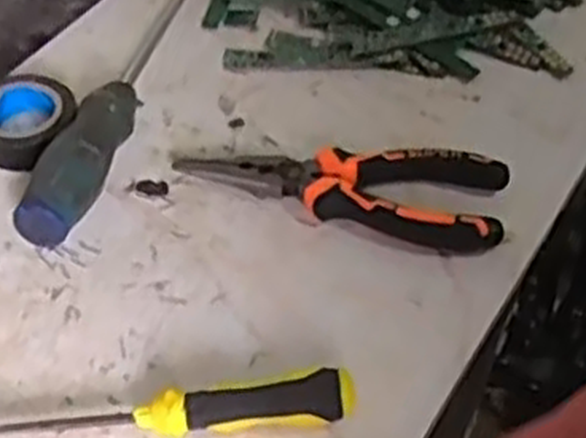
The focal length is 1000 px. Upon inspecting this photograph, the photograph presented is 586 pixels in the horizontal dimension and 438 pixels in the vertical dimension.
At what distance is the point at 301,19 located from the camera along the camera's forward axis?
1.887ft

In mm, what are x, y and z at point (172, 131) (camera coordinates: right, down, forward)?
(-61, -44, 522)

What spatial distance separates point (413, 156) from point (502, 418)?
0.475m

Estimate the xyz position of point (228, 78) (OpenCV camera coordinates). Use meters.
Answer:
(-0.034, -0.075, 0.550)

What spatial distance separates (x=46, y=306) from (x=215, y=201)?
9.4cm

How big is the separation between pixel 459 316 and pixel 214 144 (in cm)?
16.1

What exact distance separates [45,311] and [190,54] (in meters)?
0.183

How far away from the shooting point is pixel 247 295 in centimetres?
44.6

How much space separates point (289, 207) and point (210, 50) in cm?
12.5

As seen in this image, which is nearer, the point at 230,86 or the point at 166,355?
the point at 166,355

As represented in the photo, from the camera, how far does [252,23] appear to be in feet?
1.903

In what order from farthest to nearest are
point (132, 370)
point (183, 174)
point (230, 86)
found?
point (230, 86)
point (183, 174)
point (132, 370)

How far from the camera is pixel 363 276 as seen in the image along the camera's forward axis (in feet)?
1.497

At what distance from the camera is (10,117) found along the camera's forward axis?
528 millimetres

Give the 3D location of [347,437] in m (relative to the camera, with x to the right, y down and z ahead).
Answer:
(0.022, 0.087, 0.395)

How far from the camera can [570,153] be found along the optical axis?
0.501 meters

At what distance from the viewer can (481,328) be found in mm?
428

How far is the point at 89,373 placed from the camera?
1.377 feet

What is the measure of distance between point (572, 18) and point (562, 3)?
0.011 m

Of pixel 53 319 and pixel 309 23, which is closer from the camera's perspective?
pixel 53 319

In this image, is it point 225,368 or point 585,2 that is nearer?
point 225,368

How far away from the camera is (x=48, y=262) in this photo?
46.2 cm

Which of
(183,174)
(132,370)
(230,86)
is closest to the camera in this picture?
(132,370)
